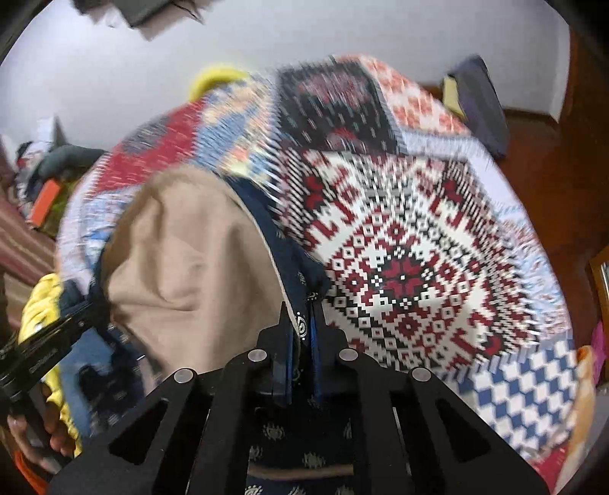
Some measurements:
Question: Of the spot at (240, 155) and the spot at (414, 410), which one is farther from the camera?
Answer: spot at (240, 155)

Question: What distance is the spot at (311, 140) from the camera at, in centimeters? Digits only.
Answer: 24.4

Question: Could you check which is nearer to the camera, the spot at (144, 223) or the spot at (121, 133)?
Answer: spot at (144, 223)

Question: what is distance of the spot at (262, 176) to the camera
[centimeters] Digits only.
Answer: 22.4

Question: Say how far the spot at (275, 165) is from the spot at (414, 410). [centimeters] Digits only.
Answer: 23.0

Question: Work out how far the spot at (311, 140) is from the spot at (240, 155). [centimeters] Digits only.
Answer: 8.0

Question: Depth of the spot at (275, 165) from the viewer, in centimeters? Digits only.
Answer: 22.8

